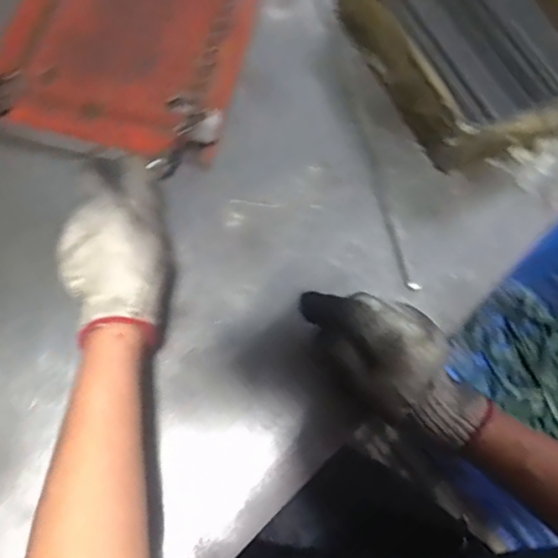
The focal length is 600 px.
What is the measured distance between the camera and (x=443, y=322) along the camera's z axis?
52.5 cm

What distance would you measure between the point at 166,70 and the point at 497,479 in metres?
0.449

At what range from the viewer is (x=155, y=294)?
1.346 ft

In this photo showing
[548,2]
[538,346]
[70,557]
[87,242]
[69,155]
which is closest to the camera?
[70,557]

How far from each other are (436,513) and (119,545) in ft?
1.189

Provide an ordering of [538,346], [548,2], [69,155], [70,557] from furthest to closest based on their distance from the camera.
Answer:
[538,346] → [548,2] → [69,155] → [70,557]

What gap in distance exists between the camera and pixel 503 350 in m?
1.236

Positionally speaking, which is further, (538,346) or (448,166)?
(538,346)

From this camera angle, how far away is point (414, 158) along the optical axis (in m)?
0.585

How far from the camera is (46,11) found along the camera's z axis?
0.593 metres

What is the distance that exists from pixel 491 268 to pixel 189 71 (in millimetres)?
333

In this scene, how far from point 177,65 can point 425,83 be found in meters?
0.232

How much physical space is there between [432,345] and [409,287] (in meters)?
0.079

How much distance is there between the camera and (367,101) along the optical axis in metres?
0.584

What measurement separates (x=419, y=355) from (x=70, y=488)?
0.257 m

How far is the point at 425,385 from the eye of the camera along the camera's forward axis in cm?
45.7

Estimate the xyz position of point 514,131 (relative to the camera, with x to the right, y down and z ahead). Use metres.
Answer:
(0.193, -0.124, 0.517)

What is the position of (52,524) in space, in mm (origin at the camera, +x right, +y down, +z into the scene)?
(-121, 130, 318)

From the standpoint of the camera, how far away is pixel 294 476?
0.482 metres

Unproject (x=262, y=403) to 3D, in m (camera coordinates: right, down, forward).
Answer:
(-0.015, 0.099, 0.493)

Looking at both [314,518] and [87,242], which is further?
[314,518]

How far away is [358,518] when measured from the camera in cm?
58.2

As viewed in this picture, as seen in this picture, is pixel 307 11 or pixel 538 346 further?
pixel 538 346
